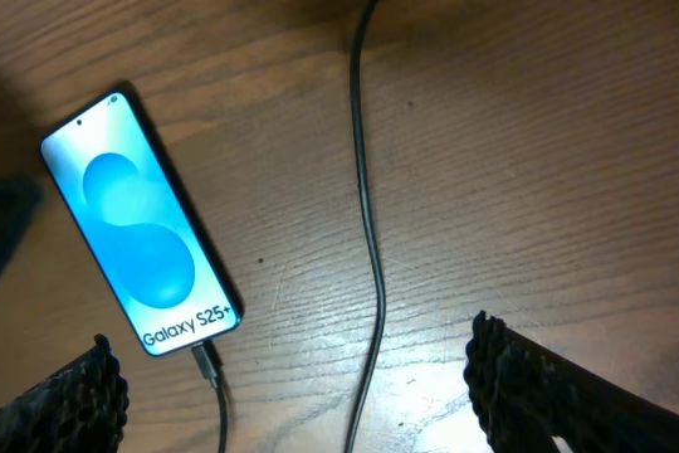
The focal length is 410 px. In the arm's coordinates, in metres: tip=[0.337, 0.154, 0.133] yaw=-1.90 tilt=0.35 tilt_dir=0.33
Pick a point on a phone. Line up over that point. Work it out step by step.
Phone: pixel (118, 184)
Spot straight below the gripper: (338, 249)
Gap right in the image ≈ -0.133 m
Gap up in the image ≈ 0.036 m
Image right, in the arm's axes = (cos(yaw), sin(yaw)) = (cos(-1.90), sin(-1.90)) = (-0.323, -0.946)
Image up, in the arm's axes = (-sin(yaw), cos(yaw)) = (0.946, -0.323)
Move = gap right · image right + gap up · image up = -0.133 · (-0.323, -0.946) + 0.036 · (0.946, -0.323) = (0.077, 0.114) m
New position = tip + move = (0.337, 0.154) + (0.077, 0.114) = (0.414, 0.268) m
Length of the move = √(0.077² + 0.114²) = 0.138 m
Lined up before the move (within 0.02 m)? 0.138 ≥ 0.02, so no
